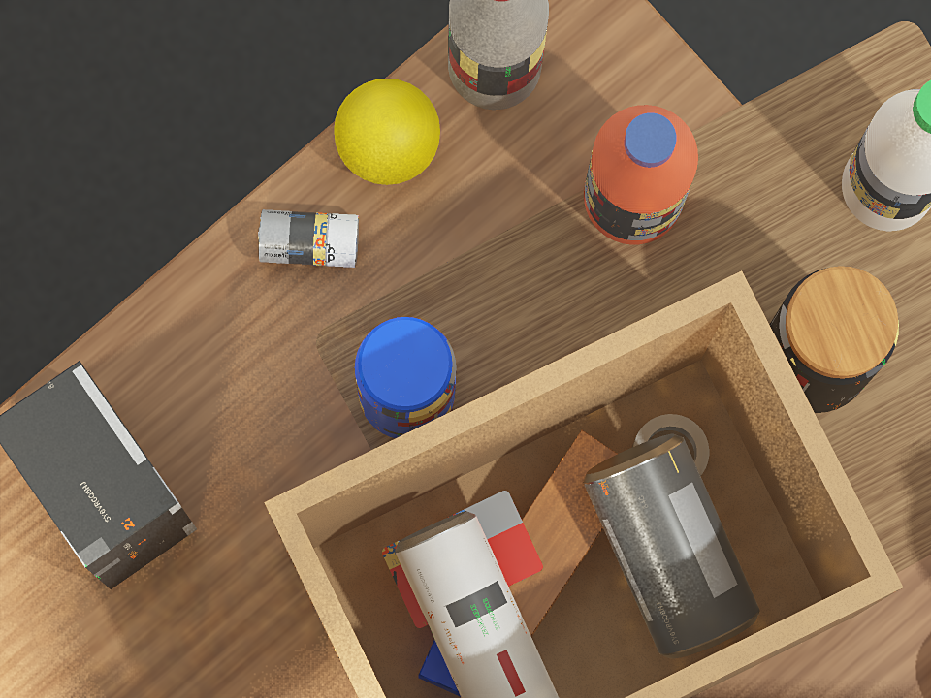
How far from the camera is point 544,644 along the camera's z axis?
2.09m

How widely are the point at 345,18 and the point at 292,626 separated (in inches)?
44.91

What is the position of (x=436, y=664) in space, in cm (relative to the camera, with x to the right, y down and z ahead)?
(-1.7, 19.3, 205.2)

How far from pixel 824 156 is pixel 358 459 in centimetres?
42.6

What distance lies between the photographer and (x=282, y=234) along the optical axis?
209.6 centimetres

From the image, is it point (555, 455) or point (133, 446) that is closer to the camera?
point (133, 446)

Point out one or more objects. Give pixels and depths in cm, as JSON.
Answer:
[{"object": "box", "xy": [92, 477], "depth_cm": 194.7}, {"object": "jar", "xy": [404, 375], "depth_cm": 198.7}]

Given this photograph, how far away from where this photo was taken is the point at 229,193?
3.10 m

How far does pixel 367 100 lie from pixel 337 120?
0.03 m

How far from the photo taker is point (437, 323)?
83.52 inches

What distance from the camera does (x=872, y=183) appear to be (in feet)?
6.69

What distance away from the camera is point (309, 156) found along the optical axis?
213.8 centimetres

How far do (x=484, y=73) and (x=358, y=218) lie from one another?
0.430 ft

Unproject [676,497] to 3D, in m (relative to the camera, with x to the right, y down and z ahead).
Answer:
(0.125, 0.088, 1.991)

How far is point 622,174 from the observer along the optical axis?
199.6 cm

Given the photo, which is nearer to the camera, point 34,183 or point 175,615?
point 175,615

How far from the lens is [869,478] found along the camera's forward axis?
6.919ft

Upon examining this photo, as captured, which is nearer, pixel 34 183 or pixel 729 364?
pixel 729 364
